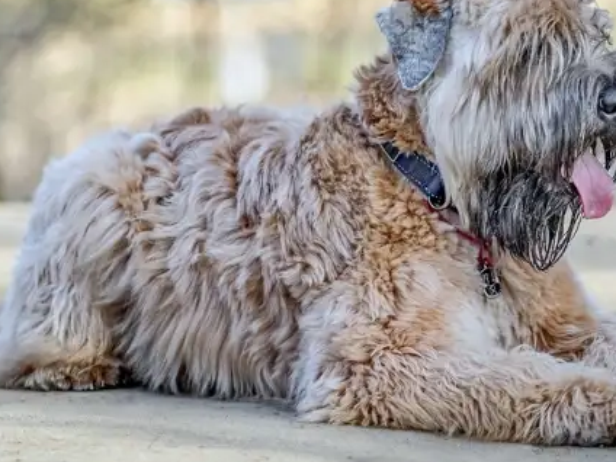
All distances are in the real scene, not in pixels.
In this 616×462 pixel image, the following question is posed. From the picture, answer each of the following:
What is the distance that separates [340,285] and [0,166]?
14953 mm

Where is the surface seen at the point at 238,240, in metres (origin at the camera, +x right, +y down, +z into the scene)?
(-0.22, 0.03, 6.19)

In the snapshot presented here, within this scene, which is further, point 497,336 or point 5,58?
point 5,58

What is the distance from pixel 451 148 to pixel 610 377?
89 cm

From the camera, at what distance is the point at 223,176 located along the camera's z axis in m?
6.32

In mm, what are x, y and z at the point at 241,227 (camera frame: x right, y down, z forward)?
(-211, -12, 6198)

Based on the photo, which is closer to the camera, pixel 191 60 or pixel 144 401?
pixel 144 401

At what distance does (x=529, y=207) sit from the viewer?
19.2 ft

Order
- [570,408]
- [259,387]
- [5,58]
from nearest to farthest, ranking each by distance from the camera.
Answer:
[570,408], [259,387], [5,58]

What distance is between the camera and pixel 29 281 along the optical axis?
6.76m

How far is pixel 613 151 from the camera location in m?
5.86

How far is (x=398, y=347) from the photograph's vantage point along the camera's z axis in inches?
224

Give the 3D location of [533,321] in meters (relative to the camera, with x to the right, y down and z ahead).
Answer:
(0.71, 0.29, 6.06)

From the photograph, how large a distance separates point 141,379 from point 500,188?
5.08ft

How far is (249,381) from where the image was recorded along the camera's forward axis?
20.8 ft

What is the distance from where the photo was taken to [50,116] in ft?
67.7

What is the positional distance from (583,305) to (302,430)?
1198mm

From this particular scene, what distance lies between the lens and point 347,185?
6.00 metres

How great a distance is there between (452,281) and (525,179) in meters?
0.38

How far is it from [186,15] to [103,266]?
47.2ft

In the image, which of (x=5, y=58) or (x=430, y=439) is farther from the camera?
(x=5, y=58)

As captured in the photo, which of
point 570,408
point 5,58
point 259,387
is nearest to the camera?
point 570,408

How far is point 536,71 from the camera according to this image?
578cm
